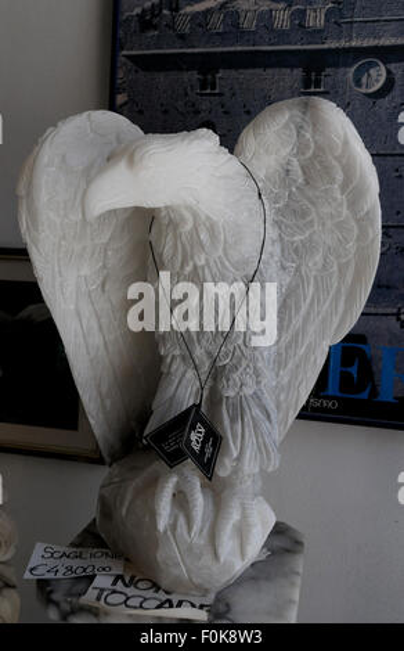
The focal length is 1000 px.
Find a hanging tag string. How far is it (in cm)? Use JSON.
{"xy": [242, 302], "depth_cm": 114.6}
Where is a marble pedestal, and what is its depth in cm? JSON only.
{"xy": [228, 604], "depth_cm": 112.3}
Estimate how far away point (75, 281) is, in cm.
116.0
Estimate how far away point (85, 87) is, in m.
1.466
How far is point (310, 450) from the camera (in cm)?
143.7
